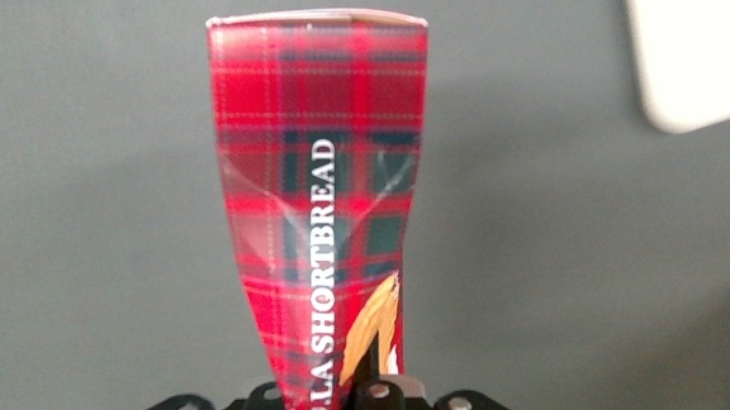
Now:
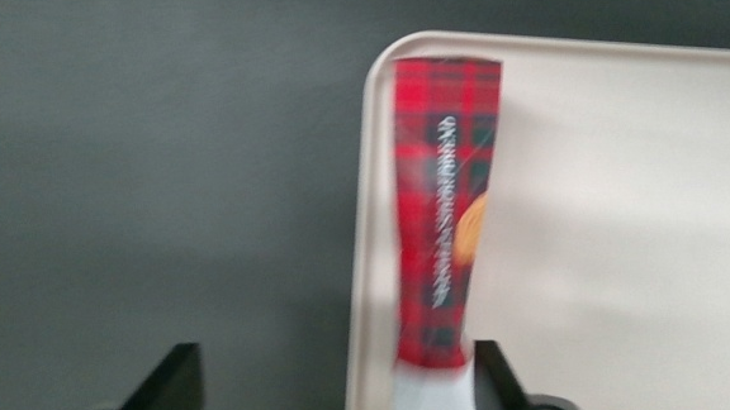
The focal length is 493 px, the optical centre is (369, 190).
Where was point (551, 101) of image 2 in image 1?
out of view
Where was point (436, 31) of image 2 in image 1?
out of view
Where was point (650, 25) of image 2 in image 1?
out of view
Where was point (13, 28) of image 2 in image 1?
out of view
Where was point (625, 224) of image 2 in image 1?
out of view
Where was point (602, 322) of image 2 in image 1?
out of view
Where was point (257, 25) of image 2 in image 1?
out of view
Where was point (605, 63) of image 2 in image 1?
out of view
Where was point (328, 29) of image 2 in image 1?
out of view
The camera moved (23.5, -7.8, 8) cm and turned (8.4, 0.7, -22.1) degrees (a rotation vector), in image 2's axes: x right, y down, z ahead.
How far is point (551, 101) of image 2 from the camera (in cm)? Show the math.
In image 1: out of view, so can't triangulate
Estimated depth ≈ 28.4 cm
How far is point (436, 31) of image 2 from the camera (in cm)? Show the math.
In image 1: out of view, so can't triangulate
Estimated depth ≈ 27.7 cm
